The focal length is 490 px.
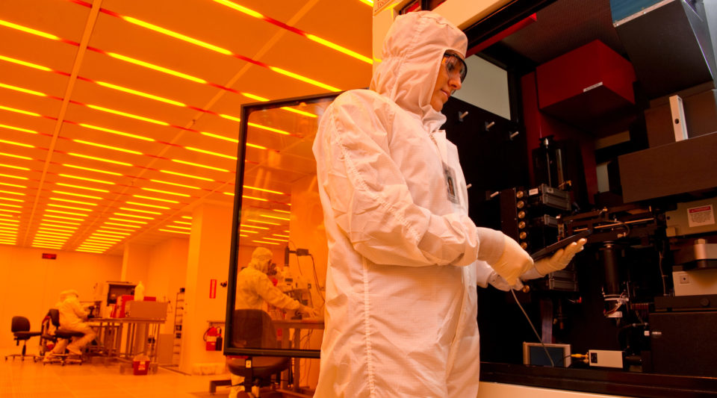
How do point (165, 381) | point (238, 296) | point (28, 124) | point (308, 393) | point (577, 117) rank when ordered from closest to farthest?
point (238, 296) → point (577, 117) → point (308, 393) → point (28, 124) → point (165, 381)

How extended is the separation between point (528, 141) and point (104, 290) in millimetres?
10608

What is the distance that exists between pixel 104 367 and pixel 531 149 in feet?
28.1

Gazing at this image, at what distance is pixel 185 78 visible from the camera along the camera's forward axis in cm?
460

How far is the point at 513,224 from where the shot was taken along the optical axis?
2230 millimetres

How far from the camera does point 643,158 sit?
156 cm

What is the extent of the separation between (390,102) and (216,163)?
19.5 ft

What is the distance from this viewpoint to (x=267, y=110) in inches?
99.0

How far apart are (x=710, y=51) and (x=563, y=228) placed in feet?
2.86

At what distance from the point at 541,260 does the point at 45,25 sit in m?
4.11

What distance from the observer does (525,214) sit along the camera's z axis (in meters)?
2.20

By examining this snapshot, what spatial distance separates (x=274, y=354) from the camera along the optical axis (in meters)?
2.16

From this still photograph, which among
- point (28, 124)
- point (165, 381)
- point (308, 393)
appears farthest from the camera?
point (165, 381)

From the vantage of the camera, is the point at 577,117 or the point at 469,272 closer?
the point at 469,272

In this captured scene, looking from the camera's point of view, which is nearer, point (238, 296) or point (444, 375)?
point (444, 375)

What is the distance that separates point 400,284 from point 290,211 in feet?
5.63

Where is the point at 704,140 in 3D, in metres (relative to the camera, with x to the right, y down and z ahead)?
(0.99, -0.17, 1.40)

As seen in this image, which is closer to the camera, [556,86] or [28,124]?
[556,86]

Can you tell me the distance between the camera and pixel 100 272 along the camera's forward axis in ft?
55.6

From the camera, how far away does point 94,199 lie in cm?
903

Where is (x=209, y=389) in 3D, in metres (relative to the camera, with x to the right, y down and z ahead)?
(-1.81, 2.32, 5.94)

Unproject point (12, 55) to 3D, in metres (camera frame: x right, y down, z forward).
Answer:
(-3.03, -1.26, 4.28)

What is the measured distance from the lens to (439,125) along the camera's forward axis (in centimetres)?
146
